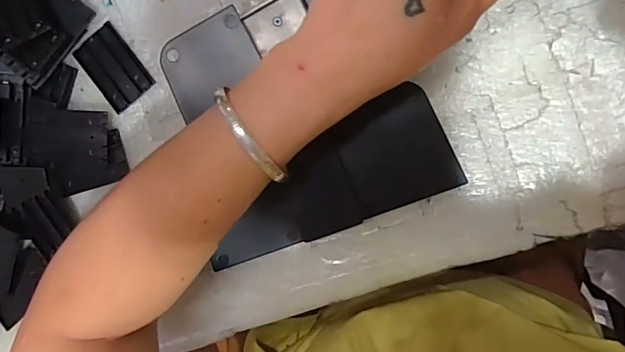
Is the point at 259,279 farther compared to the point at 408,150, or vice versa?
the point at 259,279

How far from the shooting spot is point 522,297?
377 millimetres

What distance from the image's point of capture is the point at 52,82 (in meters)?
0.30

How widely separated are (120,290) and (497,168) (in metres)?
0.23

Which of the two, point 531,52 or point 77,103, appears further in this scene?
point 77,103

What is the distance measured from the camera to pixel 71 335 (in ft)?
0.71

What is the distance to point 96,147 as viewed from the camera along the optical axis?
30.4 centimetres

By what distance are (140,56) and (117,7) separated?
0.04 m

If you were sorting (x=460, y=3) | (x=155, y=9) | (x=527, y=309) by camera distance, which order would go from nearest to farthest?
(x=460, y=3)
(x=155, y=9)
(x=527, y=309)

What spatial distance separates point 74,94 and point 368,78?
226 mm

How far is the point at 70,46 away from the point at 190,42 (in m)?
0.09

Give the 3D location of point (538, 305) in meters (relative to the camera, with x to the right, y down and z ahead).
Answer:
(0.178, 0.102, 0.373)

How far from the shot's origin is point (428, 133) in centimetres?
27.1

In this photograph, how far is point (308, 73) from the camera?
195 mm

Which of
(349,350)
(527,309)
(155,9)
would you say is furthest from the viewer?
(527,309)

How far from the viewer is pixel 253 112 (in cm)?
20.2

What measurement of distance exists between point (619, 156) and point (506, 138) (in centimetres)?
6.7

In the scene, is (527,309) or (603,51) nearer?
(603,51)

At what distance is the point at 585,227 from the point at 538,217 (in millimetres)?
28

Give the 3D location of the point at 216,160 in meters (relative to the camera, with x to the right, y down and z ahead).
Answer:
(-0.046, -0.008, 0.215)

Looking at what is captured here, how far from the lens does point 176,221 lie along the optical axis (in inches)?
8.39

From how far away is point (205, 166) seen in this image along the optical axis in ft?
0.70

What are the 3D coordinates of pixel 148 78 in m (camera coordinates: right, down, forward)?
(-0.114, -0.068, 0.304)
